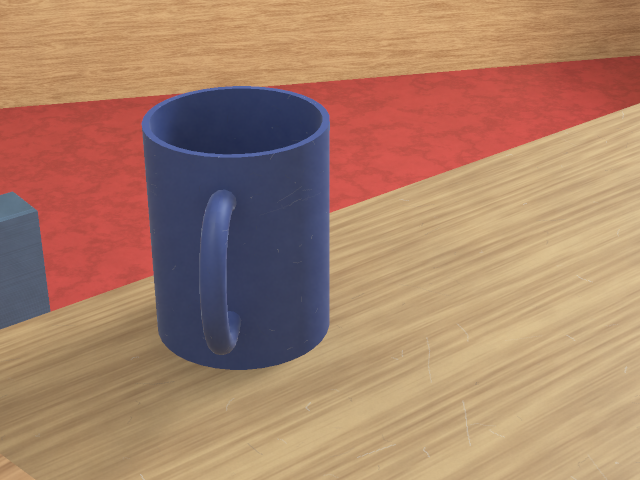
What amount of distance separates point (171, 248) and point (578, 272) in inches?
8.02

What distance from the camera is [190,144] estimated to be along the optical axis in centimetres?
51.6

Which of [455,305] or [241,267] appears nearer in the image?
[241,267]

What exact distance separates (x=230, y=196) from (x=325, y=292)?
0.256 ft

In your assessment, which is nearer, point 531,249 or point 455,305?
point 455,305

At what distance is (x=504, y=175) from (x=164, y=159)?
0.261 metres

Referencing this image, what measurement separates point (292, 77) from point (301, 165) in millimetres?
2528

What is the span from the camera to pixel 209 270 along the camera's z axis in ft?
1.416

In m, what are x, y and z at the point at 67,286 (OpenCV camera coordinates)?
(-0.444, 0.082, 2.081)

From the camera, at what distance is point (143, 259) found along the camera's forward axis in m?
2.167

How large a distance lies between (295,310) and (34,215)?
1361mm

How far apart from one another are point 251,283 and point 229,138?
0.080m

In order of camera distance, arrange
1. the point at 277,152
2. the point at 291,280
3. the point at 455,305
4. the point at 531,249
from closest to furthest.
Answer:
the point at 277,152, the point at 291,280, the point at 455,305, the point at 531,249

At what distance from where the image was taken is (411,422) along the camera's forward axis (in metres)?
0.461

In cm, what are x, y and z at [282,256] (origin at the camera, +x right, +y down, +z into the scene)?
(-1.5, 0.7, 47.4)

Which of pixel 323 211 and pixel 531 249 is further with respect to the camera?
pixel 531 249

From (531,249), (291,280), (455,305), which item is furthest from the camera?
(531,249)

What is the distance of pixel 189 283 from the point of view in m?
0.479

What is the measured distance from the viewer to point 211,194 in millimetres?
456

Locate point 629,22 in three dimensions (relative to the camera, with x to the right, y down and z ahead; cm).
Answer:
(81.2, -57.1, 310.2)

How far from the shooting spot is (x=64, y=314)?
1.747 feet

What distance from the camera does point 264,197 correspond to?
0.458 metres

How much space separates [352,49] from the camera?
116.62 inches
